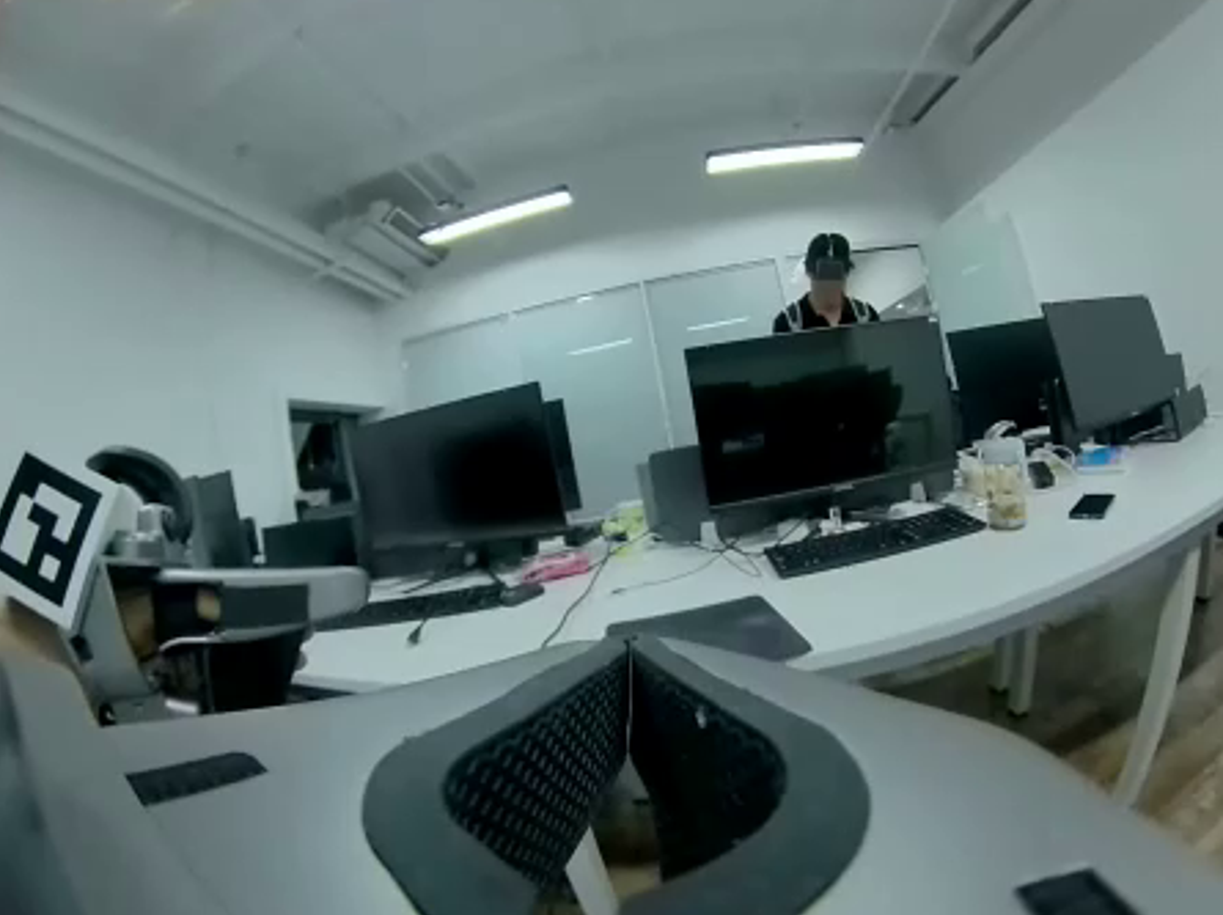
the dark monitor at x=814, y=410 how wide
Use mm.

roughly 348 millimeters

How much distance separates the camera from the dark monitor at x=814, y=410? Use mm.

roughly 850 millimeters

The keyboard at x=889, y=537 to the dark monitor at x=814, y=410, how far? Use mm.

roughly 302 millimeters

